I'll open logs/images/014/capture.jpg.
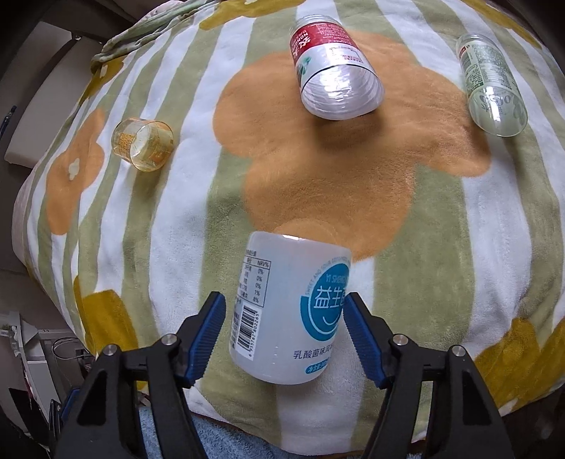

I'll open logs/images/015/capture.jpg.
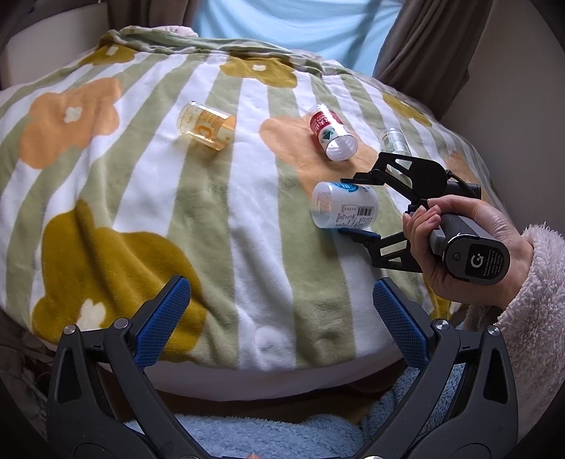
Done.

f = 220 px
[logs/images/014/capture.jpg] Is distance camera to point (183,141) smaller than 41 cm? Yes
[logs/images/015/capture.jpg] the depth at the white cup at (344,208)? Somewhere near 24.4 cm.
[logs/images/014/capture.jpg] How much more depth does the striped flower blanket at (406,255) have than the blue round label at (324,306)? 3.0 cm behind.
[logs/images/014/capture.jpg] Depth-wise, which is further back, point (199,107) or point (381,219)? Point (199,107) sits farther back.
